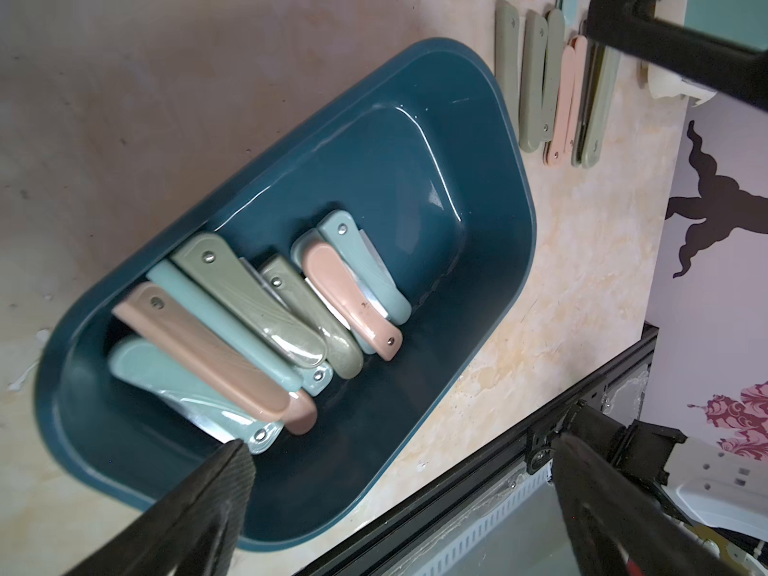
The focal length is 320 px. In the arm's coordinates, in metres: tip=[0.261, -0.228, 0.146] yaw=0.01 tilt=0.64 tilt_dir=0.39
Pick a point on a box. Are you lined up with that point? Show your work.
Box: pixel (386, 202)
Going straight down, the gripper lands at: (288, 337)
Offset right in the image ≈ 0.078 m
Offset up in the image ≈ 0.067 m
Image right, in the arm's axes = (cos(yaw), sin(yaw)) = (cos(0.01), sin(0.01)) = (1.000, 0.010)
Image up, in the arm's axes = (-sin(yaw), cos(yaw)) = (-0.010, 1.000)
Move = offset right × image right + offset up × image up = 0.078 × (1.000, 0.010) + 0.067 × (-0.010, 1.000) = (0.077, 0.068) m
New position = tip + move = (0.261, -0.228) + (0.077, 0.068) = (0.338, -0.160) m
Distance to move = √(0.077² + 0.068²) = 0.103 m
Lined up (within 0.02 m)? 0.103 ≥ 0.02, so no
